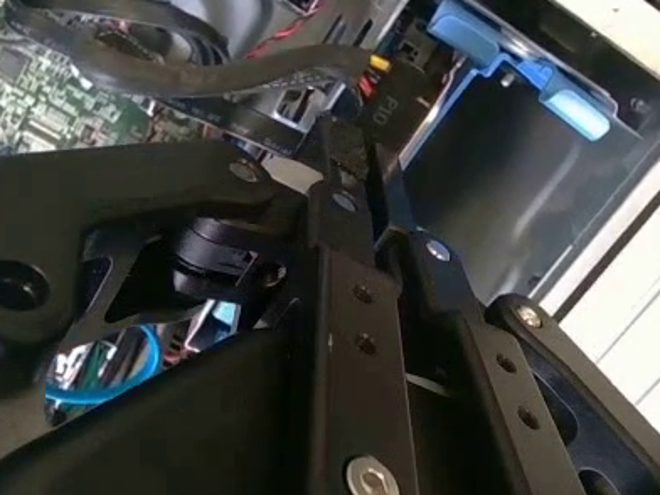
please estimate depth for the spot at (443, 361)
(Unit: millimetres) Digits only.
99
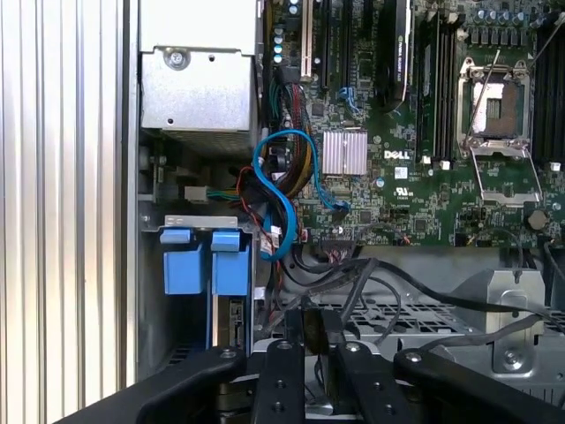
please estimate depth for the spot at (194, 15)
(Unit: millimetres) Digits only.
197
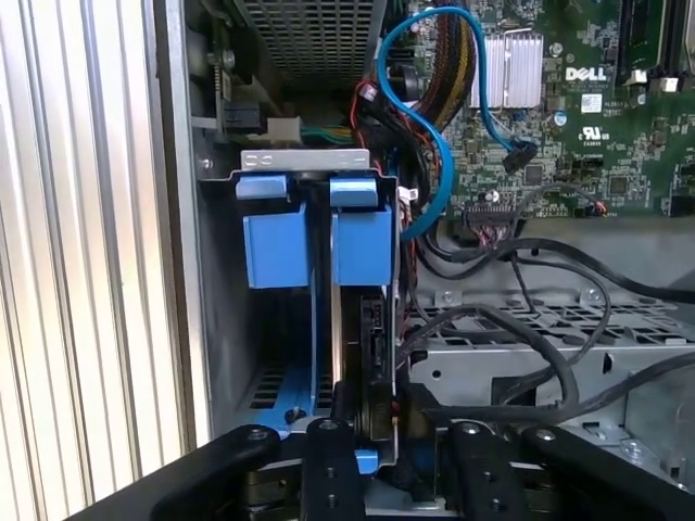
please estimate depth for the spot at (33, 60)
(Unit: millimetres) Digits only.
285
